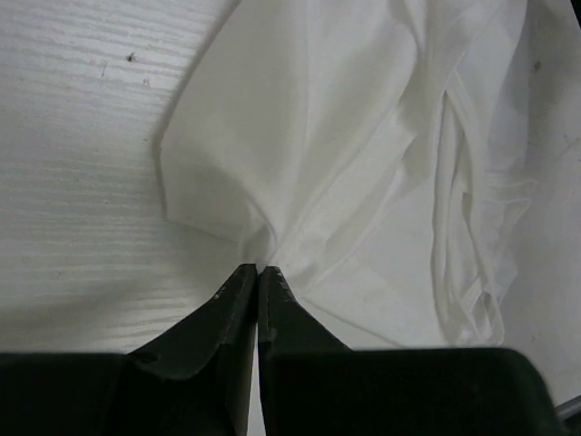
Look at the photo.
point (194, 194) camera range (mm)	161
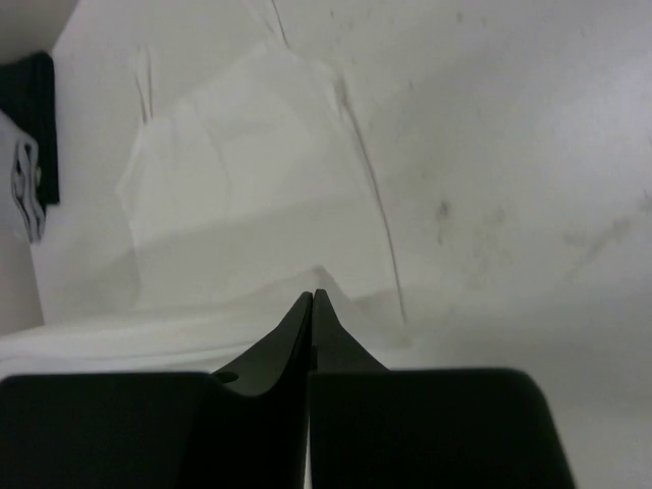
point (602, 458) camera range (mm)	197
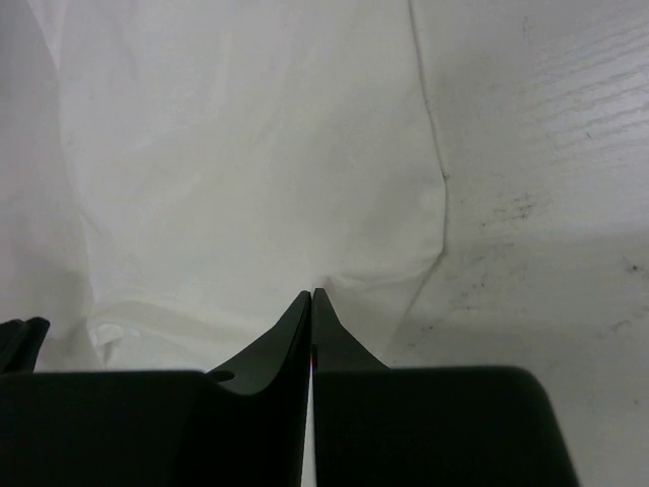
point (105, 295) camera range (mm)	339
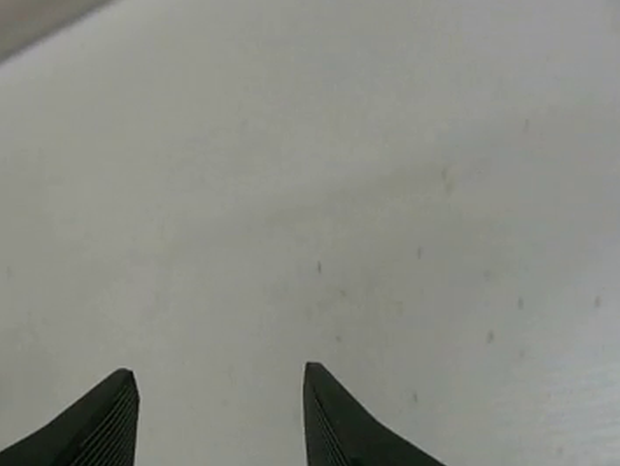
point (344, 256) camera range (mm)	359
